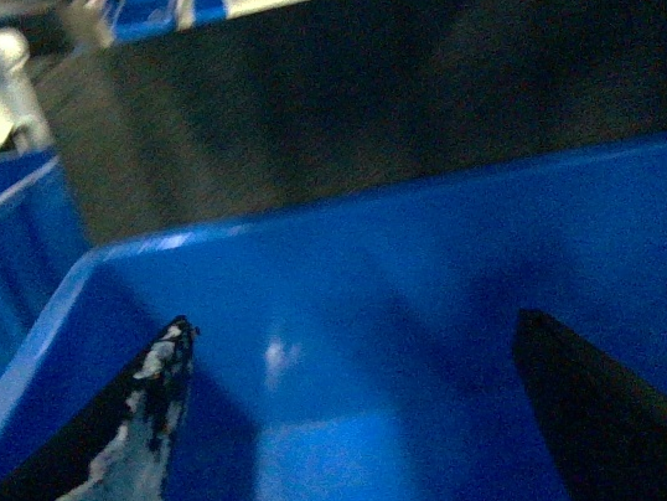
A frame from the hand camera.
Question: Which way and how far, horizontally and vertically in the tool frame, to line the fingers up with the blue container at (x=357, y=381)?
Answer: Right by 2.4 centimetres; down by 20.5 centimetres

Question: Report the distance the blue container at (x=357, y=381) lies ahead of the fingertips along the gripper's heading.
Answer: About 16.5 centimetres

